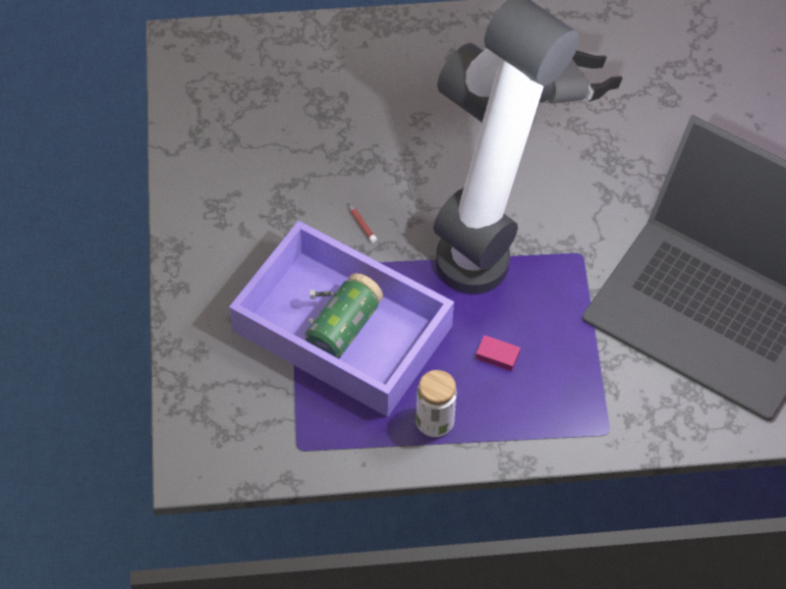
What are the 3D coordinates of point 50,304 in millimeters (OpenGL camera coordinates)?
(-756, -23, -3587)

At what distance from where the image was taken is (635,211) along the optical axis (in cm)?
280.8

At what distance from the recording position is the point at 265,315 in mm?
2682

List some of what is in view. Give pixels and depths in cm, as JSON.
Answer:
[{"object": "marker", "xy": [363, 224], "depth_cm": 277.5}]

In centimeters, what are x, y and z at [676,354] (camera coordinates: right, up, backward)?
(46.0, -9.8, -263.7)

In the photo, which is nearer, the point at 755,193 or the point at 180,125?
the point at 755,193

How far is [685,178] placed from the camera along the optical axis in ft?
8.889

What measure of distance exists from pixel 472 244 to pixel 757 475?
109.2 centimetres

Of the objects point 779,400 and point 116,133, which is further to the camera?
point 116,133

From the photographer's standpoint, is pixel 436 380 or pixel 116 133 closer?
pixel 436 380

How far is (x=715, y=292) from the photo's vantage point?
270.2 centimetres

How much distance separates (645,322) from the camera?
2.670 metres

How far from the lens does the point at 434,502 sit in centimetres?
333.7

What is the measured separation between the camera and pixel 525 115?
243.4 cm

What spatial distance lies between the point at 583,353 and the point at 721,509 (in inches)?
33.35

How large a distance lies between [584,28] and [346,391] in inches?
35.19

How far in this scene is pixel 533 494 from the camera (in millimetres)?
3348

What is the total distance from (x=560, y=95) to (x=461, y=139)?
0.324 meters
